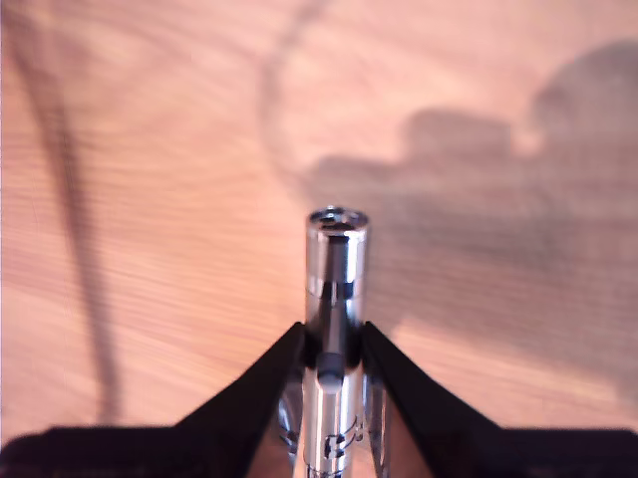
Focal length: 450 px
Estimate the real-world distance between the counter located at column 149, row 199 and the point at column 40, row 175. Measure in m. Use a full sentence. The straight-line distance between the counter located at column 149, row 199 and the point at column 40, row 175 is 0.058m.
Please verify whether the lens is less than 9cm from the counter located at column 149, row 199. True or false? False.
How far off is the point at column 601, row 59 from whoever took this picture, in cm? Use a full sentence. The depth of the point at column 601, row 59 is 10.4cm.
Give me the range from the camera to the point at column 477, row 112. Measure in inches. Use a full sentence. From the viewpoint of this photo, the point at column 477, row 112 is 4.7in away.
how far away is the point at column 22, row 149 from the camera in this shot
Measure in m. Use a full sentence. The point at column 22, row 149 has a depth from the camera of 0.192m.
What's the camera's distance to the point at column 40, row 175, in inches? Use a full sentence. The point at column 40, row 175 appears at a camera distance of 7.6in.
